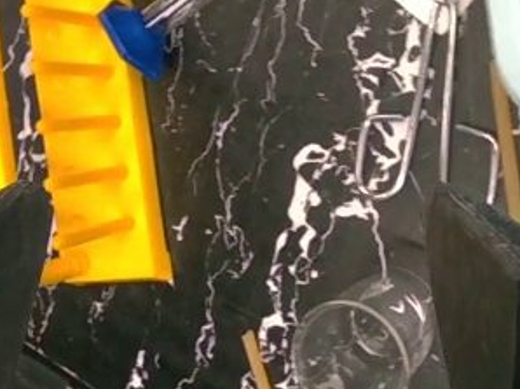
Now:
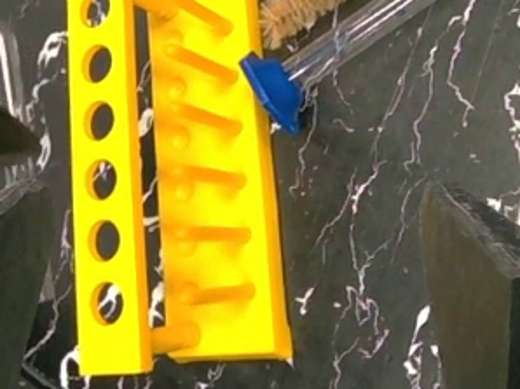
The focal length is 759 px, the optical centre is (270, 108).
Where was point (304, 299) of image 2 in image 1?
[180, 227]
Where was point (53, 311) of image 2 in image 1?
out of view
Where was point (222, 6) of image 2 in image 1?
out of view
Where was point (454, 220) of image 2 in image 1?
on the gripper
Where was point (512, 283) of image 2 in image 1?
on the gripper
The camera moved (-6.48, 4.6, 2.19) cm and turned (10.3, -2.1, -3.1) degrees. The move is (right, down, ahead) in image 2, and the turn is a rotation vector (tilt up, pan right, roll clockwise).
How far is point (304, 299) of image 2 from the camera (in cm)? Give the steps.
Match in image 1: (180, 227)
Lens distortion: small
Without the rotation = (180, 227) rotated by (-10.3, 2.1, 3.1) degrees = (194, 367)
Disparity in x = 194 - 304 = -110 px
Pixels from centre = 194 - 270 = -76 px
Depth = (focal length * move right - pixels from centre * move ahead) / disparity = (759 * (-6.48) - (-76) * 2.19) / (-110) = (-4918.32 - (-166.44)) / (-110) = -4751.88 / (-110) = 43.2 cm
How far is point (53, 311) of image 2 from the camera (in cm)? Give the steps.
Match in image 1: out of view, so can't triangulate
Estimated depth: about 51.4 cm
